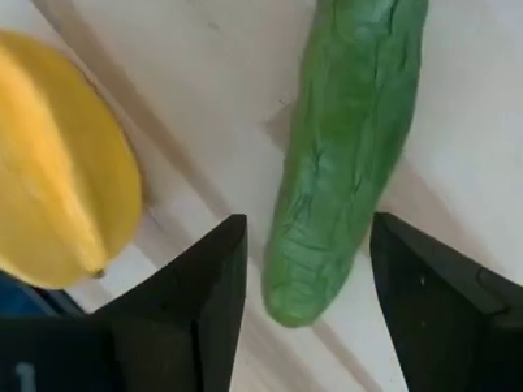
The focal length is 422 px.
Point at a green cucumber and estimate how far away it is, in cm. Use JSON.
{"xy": [352, 118], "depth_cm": 12.9}
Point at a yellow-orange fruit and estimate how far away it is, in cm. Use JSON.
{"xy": [17, 157], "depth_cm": 14.2}
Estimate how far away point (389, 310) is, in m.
0.093
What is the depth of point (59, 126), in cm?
13.7
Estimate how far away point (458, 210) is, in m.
0.169
